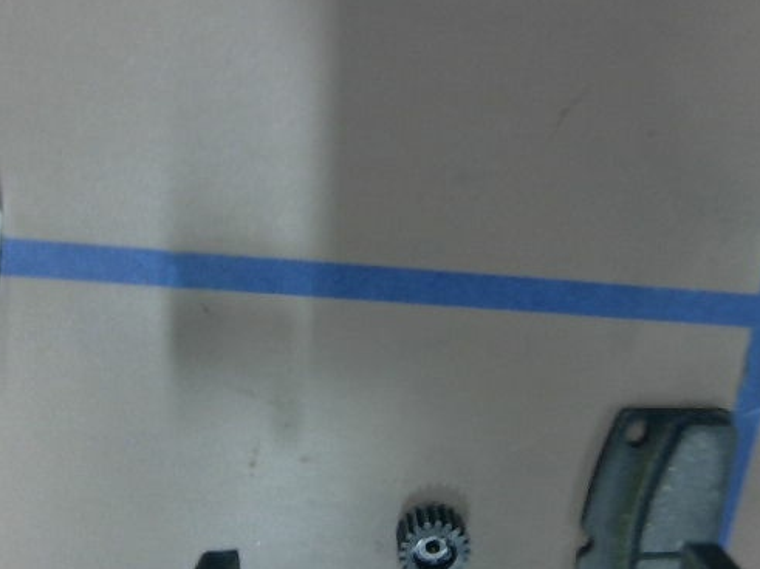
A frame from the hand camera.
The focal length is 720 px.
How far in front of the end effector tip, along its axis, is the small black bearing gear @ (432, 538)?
Approx. 2.0 in.

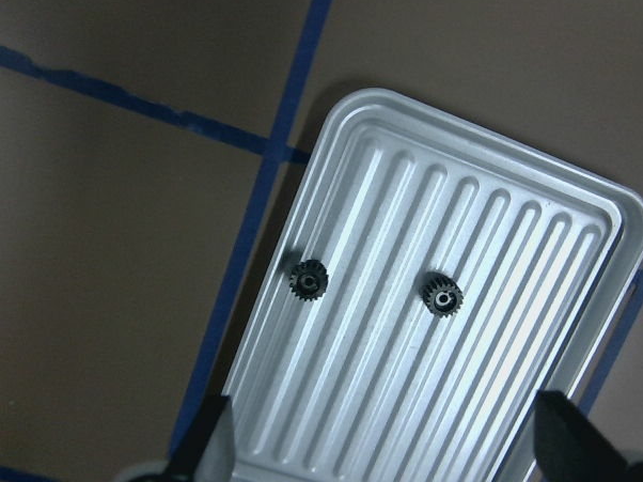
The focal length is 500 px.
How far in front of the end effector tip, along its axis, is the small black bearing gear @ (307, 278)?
Approx. 3.9 in.

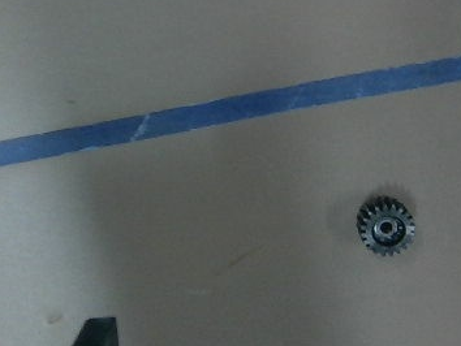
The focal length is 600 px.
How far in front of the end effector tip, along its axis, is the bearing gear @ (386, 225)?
Approx. 3.3 in.

